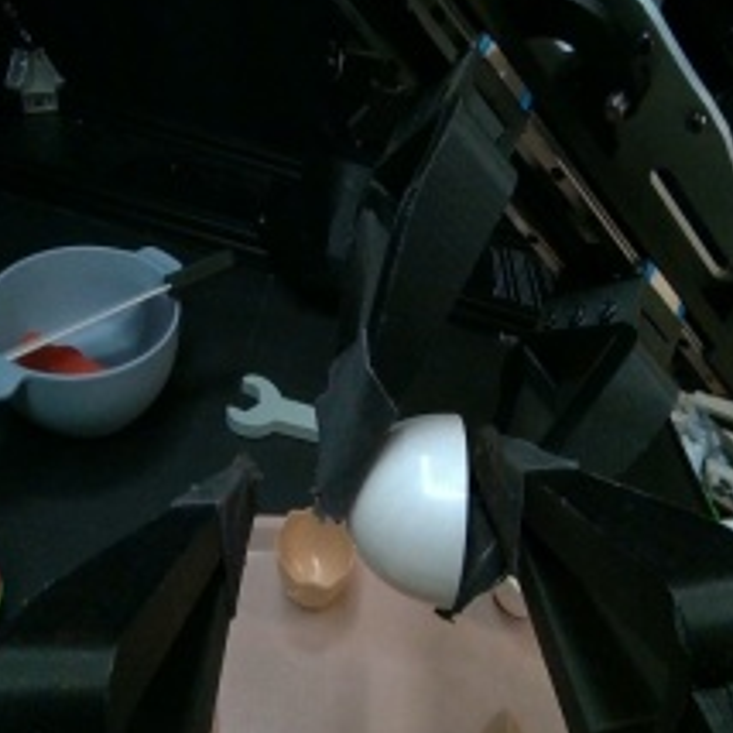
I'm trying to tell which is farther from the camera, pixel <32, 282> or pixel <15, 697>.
Comparing how far pixel <32, 282> and pixel <15, 697> are from the camera, the farther is pixel <32, 282>.
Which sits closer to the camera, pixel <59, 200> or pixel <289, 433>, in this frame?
Of pixel <59, 200> and pixel <289, 433>, the camera is closer to pixel <289, 433>.
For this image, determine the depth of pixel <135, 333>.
From where the picture was taken, pixel <135, 333> is about 348 mm away.
